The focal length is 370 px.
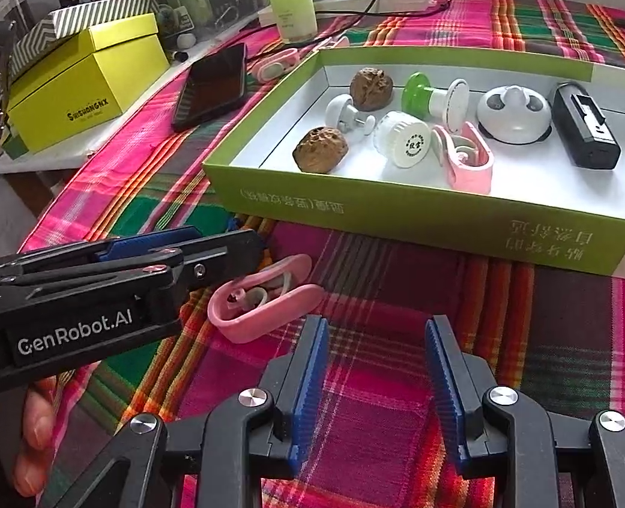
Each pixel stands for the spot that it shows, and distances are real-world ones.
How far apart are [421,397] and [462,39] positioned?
1.032ft

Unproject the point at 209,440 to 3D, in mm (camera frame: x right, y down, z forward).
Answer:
(-23, 39, 69)

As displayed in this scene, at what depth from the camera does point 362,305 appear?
15.0 centimetres

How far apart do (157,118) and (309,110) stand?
0.639 feet

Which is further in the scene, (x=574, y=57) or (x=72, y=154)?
(x=72, y=154)

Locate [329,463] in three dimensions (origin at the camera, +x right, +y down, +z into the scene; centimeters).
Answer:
(0.3, 7.3, 11.5)

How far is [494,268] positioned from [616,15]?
476mm

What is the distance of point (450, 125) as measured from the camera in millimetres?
187

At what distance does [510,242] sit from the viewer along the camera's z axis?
0.426 feet

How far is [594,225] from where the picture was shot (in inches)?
4.02

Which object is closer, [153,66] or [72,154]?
[72,154]

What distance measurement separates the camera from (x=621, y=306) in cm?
10.9

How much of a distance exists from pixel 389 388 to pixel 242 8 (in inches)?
27.29

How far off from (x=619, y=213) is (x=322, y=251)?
149mm

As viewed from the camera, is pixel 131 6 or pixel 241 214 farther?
pixel 131 6

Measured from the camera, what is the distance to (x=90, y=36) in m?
0.33

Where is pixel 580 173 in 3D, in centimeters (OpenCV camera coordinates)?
(13.9, -4.1, 15.3)

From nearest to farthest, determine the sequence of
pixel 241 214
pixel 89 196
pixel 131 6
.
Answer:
pixel 241 214
pixel 89 196
pixel 131 6

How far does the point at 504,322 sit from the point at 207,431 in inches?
4.38

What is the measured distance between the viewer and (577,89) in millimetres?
164

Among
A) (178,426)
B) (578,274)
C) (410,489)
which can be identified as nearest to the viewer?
(178,426)

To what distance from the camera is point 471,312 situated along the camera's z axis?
133mm

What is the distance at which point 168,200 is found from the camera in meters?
0.24
